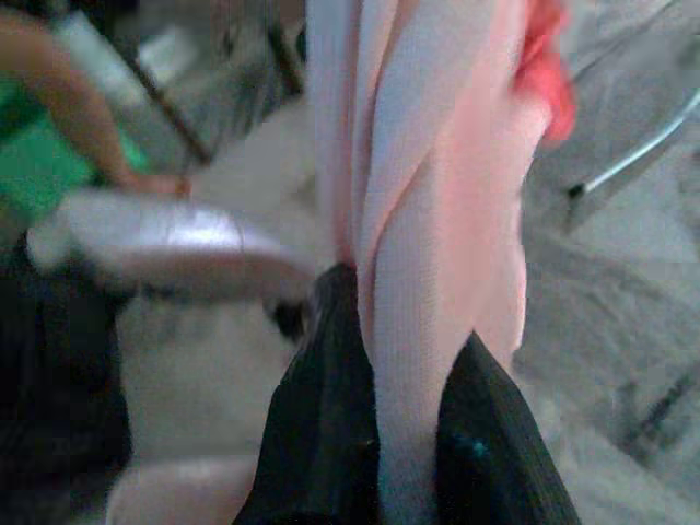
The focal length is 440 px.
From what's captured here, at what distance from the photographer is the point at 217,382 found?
0.949 m

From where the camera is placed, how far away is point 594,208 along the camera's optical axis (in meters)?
0.948

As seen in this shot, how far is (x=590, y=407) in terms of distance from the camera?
0.762m

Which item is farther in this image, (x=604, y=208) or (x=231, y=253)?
(x=604, y=208)

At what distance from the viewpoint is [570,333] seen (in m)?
0.834

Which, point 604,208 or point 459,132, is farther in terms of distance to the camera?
point 604,208

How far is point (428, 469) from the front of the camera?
0.056m

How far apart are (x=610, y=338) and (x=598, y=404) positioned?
0.127 meters

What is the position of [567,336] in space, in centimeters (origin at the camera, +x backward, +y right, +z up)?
(-83.2, 40.9, -15.1)

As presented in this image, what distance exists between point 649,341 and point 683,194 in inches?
13.56

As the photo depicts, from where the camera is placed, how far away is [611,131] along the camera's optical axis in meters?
1.029

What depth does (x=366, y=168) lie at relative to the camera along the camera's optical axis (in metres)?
0.066

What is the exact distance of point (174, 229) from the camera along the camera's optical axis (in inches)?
15.67

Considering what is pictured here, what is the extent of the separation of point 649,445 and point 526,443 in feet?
2.812

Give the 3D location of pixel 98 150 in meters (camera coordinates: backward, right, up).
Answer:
(-0.958, -0.542, 0.228)

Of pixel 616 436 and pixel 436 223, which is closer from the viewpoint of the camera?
pixel 436 223

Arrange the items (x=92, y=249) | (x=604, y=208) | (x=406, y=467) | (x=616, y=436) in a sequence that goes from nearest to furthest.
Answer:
(x=406, y=467)
(x=92, y=249)
(x=616, y=436)
(x=604, y=208)

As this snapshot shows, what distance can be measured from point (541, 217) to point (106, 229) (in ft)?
2.834

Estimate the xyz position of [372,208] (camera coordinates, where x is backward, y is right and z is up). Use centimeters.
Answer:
(-6.0, 0.3, 0.6)

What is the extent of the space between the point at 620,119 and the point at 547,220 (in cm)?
33.0

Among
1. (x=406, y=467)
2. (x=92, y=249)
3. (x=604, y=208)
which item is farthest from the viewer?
(x=604, y=208)

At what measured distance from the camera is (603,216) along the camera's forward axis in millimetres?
934

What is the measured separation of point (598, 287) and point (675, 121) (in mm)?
460
